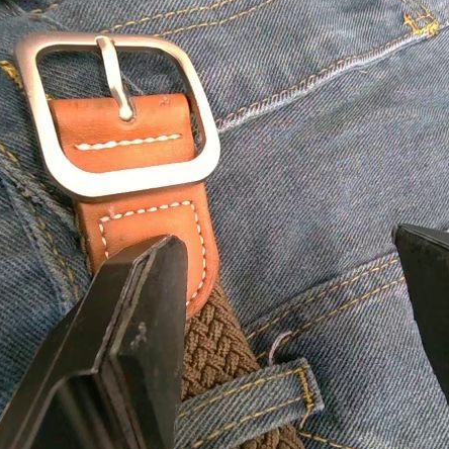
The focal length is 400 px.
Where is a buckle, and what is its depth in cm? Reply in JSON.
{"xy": [84, 185], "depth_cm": 9.2}
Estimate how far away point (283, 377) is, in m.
0.099
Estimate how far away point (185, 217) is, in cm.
10.5
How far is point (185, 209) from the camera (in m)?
0.106
